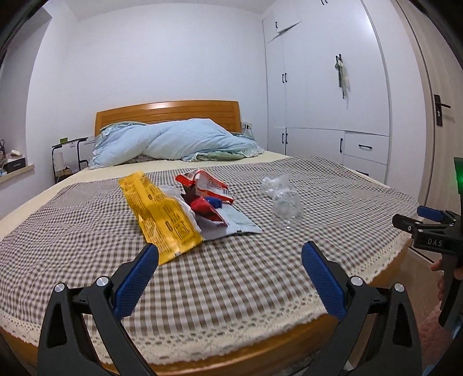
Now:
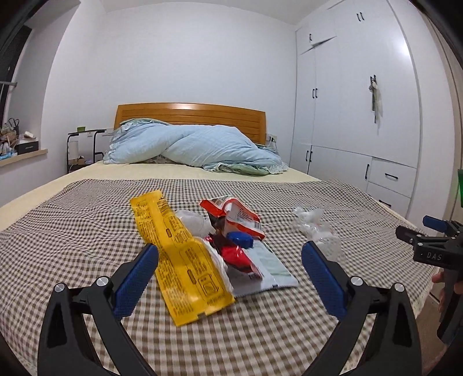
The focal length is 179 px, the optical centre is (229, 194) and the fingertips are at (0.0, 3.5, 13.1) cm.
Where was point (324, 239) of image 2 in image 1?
[282, 194]
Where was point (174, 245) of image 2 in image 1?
[154, 204]
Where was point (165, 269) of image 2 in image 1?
[149, 224]
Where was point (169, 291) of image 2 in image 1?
[152, 239]
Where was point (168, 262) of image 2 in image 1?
[151, 219]
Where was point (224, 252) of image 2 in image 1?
[192, 203]
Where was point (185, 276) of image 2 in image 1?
[164, 226]
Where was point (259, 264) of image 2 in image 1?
[226, 218]
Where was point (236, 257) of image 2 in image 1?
[202, 205]
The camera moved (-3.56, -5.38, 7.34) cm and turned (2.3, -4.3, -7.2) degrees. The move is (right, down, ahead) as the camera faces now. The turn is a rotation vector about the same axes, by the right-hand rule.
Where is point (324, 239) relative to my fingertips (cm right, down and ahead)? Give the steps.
Same point in image 1: (282, 194)
Lens distortion: too large to triangulate
Depth ≈ 29.6 cm
Right of the camera ≈ 18.0 cm
Down from the camera ≈ 8.6 cm
From the fingertips = (right, down, depth) - fingertips = (18.0, 8.6, 29.6) - (0.0, 3.5, 13.1) = (18.0, 5.1, 16.5) cm
Would closing now pinch that exact spot? no
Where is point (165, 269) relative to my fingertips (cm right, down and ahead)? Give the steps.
Same point in image 1: (149, 224)
Lens distortion: too large to triangulate
Depth ≈ 20.9 cm
Right of the camera ≈ -8.3 cm
Down from the camera ≈ 9.8 cm
From the fingertips = (right, down, depth) - fingertips = (-8.3, 9.8, 20.9) - (0.0, 3.5, 13.1) = (-8.3, 6.3, 7.8) cm
Would closing now pinch that exact spot? no
